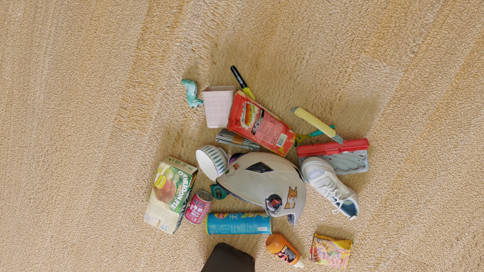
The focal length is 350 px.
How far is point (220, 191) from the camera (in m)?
1.11
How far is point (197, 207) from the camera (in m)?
1.09
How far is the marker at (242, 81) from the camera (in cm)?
102.8
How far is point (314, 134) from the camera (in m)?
1.01
